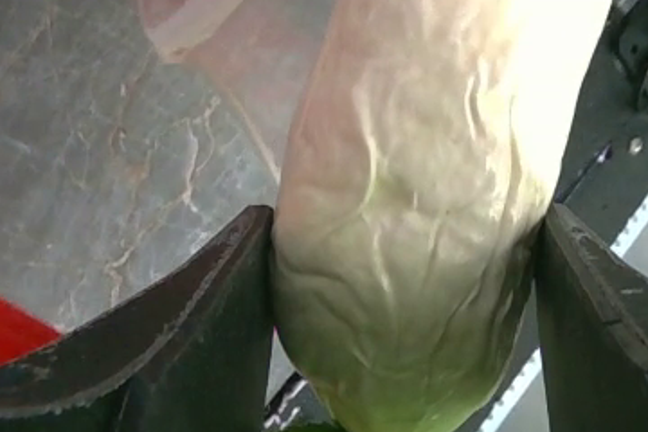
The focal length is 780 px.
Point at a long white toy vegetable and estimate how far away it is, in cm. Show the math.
Position in the image: (427, 143)
Endpoints: (316, 67), (565, 139)
Size in the image = √((565 - 316)² + (139 - 67)²) = 259 px
True size ≈ 4.2 cm
Depth = focal length · true size / size in the image = 780 · 4.2 / 259 = 12.6 cm
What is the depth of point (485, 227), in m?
0.121
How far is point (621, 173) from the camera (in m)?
0.521
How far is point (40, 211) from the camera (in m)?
0.351
